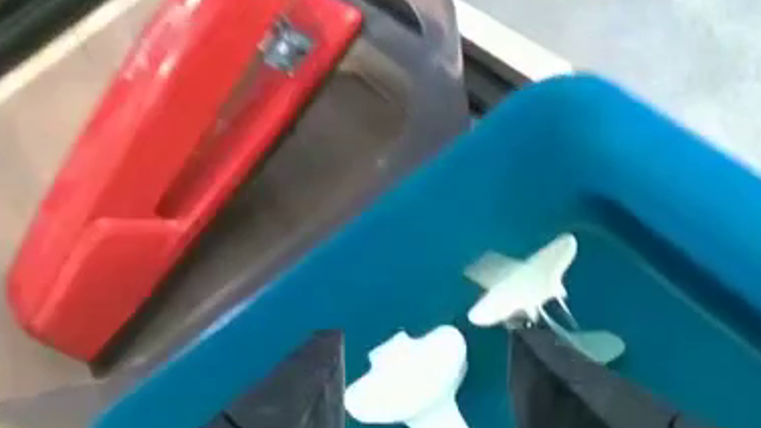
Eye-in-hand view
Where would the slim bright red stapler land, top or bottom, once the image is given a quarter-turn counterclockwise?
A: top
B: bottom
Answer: B
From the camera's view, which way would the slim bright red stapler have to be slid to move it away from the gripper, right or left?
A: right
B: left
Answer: B
